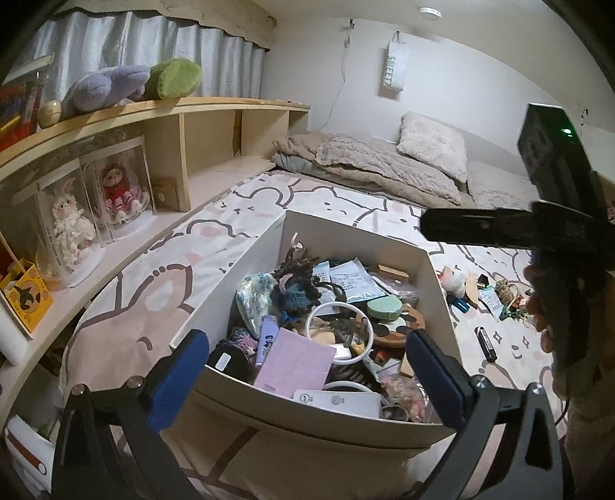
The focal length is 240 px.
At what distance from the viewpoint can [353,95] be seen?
106.4 centimetres

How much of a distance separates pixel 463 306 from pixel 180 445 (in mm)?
540

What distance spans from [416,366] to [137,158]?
0.60 m

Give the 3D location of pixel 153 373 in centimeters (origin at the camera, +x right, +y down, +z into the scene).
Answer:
(-5.6, 4.1, 6.8)

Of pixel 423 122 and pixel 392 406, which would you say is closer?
pixel 392 406

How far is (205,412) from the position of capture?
20.7 centimetres

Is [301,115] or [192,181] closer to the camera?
[192,181]

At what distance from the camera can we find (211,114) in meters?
0.78

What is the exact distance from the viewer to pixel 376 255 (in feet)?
1.30

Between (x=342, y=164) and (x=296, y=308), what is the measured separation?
79.0cm

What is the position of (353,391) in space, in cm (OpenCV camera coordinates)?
(4.9, 12.6, 20.6)

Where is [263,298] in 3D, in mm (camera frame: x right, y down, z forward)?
(-53, 45, 302)

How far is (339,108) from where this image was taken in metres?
1.13

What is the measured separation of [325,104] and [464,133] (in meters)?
0.83

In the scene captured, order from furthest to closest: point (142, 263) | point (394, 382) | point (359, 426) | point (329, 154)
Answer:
point (329, 154), point (142, 263), point (394, 382), point (359, 426)

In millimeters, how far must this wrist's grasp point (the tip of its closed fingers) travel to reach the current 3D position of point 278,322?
154

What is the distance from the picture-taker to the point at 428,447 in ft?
0.52

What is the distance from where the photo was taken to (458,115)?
0.92 metres

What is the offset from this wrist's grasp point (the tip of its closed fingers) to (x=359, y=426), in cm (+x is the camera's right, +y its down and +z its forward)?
(4.2, 8.7, 1.2)

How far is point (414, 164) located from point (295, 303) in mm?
948

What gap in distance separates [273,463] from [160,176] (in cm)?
59.4

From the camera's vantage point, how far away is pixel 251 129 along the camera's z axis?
1.00m

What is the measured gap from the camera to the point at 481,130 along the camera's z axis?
911 millimetres

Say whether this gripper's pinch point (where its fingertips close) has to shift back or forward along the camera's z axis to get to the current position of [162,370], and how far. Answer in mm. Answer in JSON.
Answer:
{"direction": "back", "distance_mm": 60}

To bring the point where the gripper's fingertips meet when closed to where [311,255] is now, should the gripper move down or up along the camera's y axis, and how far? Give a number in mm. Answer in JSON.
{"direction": "up", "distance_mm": 50}

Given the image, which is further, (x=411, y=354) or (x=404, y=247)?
(x=404, y=247)

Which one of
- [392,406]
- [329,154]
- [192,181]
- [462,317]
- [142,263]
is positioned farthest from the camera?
[329,154]
